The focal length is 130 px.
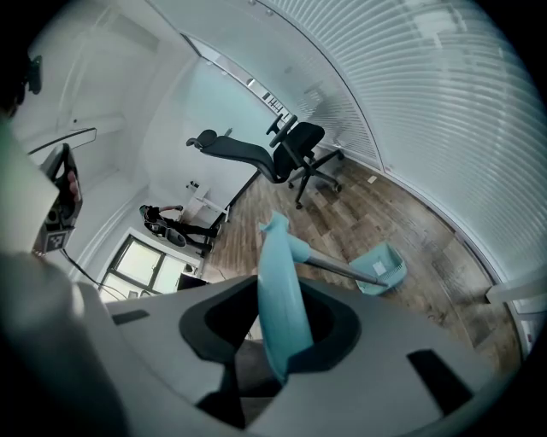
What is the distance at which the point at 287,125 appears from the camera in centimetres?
67.7

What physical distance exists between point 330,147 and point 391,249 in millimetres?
1186

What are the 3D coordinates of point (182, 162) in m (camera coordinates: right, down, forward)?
(-1.914, -1.075, 2.301)

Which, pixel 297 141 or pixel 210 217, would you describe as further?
pixel 210 217

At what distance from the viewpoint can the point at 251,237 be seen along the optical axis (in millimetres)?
1635

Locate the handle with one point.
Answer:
(279, 299)

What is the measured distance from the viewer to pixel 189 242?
7.948 ft

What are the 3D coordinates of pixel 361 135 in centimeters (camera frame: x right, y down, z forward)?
(56.3, -49.5, 64.7)

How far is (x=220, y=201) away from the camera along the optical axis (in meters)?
2.978

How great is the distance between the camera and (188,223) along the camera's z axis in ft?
8.315

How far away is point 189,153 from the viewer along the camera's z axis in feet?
7.293

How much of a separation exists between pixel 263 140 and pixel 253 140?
201mm

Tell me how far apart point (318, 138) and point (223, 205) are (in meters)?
2.756

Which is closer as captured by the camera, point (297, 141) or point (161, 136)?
point (297, 141)

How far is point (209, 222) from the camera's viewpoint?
3286 mm

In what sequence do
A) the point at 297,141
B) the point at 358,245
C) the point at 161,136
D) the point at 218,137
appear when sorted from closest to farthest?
1. the point at 358,245
2. the point at 297,141
3. the point at 218,137
4. the point at 161,136

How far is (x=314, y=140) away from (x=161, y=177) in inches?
129.96

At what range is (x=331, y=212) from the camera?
0.934 metres
